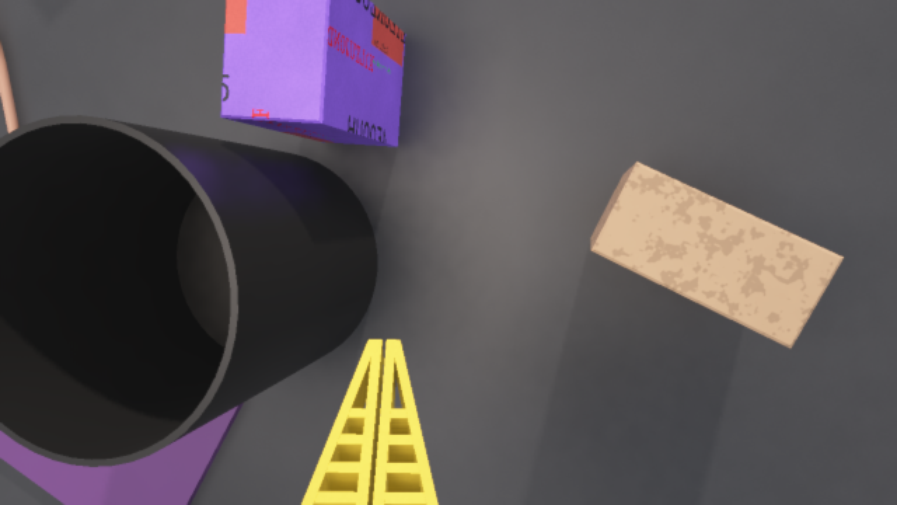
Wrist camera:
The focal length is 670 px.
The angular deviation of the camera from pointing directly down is 13 degrees.
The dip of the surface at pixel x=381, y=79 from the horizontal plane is 90 degrees.
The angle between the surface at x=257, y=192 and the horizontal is 90 degrees.
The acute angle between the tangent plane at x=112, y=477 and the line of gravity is 90 degrees.
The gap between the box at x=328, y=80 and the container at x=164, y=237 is 0.8 cm.
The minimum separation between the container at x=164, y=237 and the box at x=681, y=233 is 8.7 cm.
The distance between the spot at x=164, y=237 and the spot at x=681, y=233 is 21.1 cm.
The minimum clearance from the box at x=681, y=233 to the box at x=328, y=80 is 8.6 cm.
